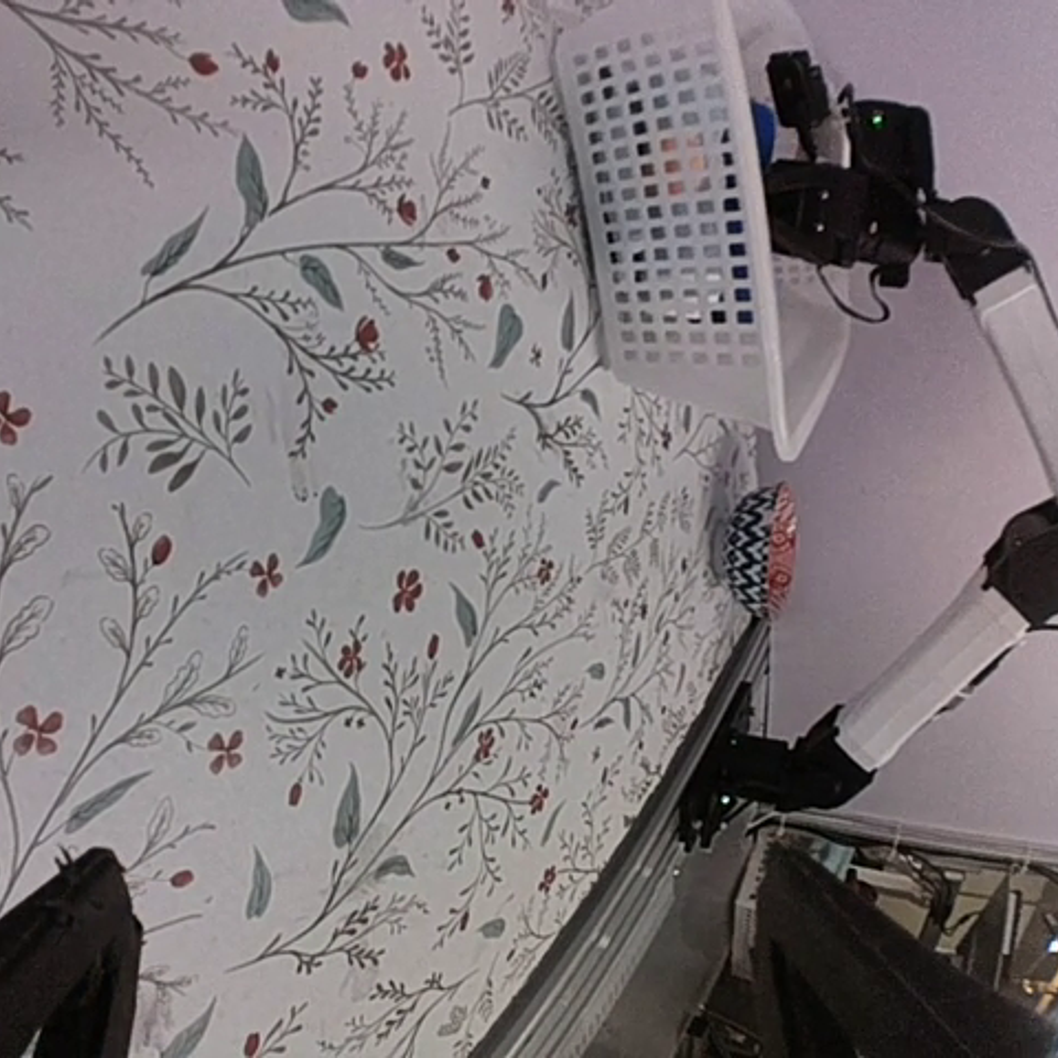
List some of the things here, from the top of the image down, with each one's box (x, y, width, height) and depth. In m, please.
white plastic basket: [555, 0, 296, 461], 0.297 m
black and white checkered object: [723, 487, 57, 130], 0.550 m

